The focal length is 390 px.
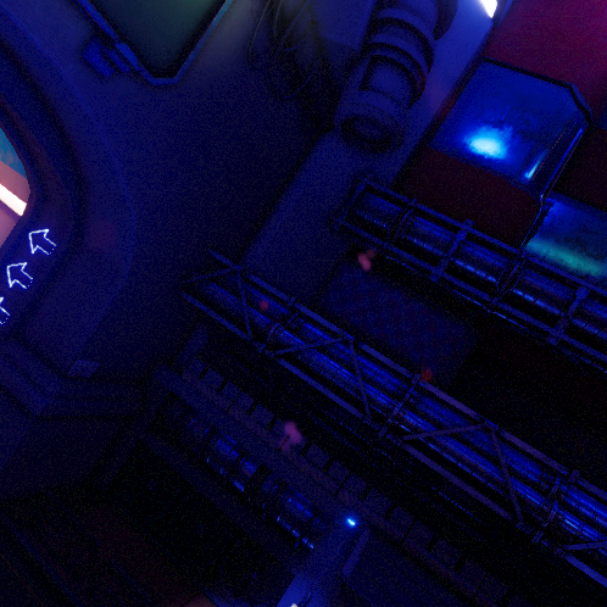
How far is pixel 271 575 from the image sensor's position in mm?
13507

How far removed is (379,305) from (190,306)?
26.8 feet

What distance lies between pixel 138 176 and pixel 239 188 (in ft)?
14.1

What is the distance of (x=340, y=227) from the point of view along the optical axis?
58.4ft

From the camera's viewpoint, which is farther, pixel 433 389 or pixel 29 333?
pixel 29 333

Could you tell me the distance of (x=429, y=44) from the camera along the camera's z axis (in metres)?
13.9

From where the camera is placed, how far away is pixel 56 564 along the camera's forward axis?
38.4 ft

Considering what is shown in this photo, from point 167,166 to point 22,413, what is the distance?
8802 millimetres

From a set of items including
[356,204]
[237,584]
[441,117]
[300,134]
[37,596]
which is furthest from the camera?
[441,117]

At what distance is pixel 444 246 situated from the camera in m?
16.3

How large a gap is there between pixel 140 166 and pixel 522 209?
16.0m

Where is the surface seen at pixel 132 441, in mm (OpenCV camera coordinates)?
(-6809, 5614, 15847)

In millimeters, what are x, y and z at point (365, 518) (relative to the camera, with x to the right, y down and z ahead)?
(2093, 7263, 12443)

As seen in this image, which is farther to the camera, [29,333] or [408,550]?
[29,333]

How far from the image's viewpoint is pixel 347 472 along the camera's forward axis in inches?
515

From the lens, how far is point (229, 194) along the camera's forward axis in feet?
49.7

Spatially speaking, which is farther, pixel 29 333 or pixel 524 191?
pixel 524 191

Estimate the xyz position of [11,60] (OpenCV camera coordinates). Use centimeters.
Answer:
(-706, -587, 1068)

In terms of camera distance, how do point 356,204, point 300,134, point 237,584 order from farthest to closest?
1. point 356,204
2. point 300,134
3. point 237,584

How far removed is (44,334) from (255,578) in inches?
438

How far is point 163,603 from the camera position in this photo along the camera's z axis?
1228cm

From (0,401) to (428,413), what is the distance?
13658 mm

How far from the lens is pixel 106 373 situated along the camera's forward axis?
14.5 m
